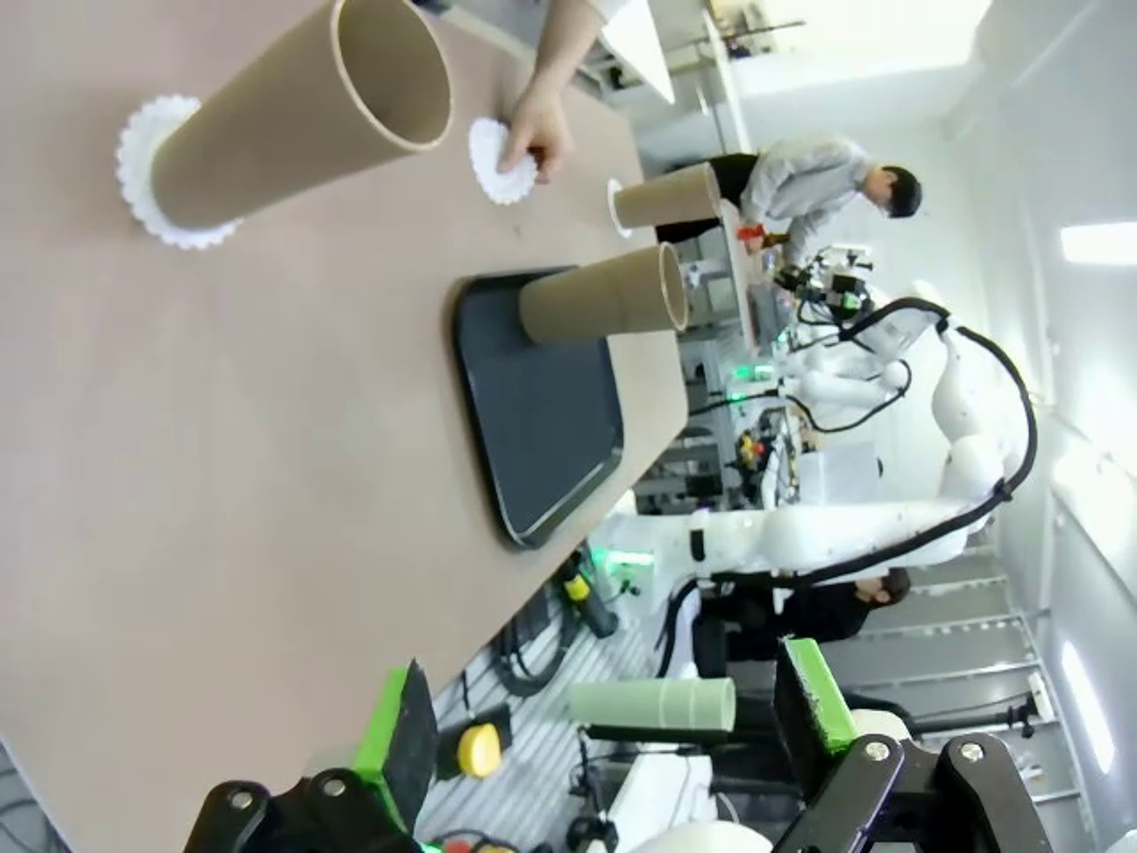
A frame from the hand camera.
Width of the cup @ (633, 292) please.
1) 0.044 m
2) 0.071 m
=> 2
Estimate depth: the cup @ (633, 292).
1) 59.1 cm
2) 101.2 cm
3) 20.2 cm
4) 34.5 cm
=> 1
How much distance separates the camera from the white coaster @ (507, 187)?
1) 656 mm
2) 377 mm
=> 1
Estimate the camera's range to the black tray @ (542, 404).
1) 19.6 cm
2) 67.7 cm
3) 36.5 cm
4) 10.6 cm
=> 2
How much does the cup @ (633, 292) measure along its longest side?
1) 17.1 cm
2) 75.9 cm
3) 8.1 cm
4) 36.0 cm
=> 1
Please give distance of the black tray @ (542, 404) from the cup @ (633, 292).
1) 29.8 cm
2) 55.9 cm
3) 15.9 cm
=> 3
